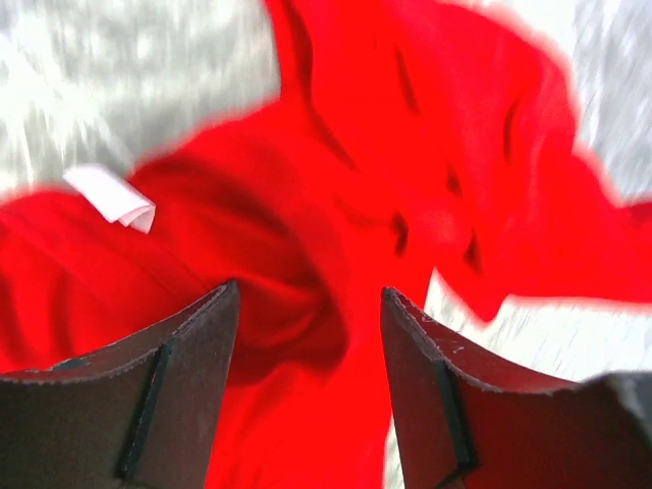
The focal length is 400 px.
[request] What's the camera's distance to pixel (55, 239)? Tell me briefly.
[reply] The picture puts pixel (55, 239) at a depth of 14.0 cm.
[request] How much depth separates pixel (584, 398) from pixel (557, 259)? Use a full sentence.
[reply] Seen from the camera, pixel (557, 259) lies further off than pixel (584, 398) by about 20.6 cm.
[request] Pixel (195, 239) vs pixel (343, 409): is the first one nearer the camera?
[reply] yes
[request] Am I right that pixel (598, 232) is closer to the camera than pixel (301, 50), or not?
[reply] no
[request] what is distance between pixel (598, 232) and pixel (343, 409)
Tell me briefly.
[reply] From pixel (598, 232) to pixel (343, 409) it is 18.5 cm.
